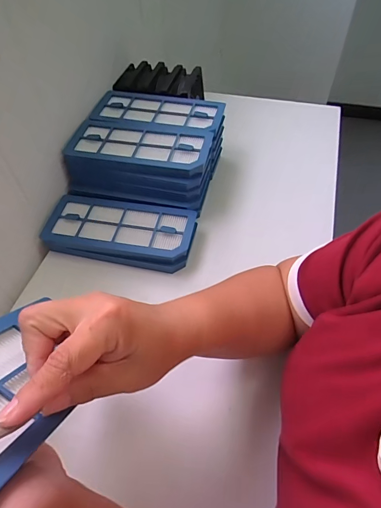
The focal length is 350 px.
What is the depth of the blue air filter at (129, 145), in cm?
52.2
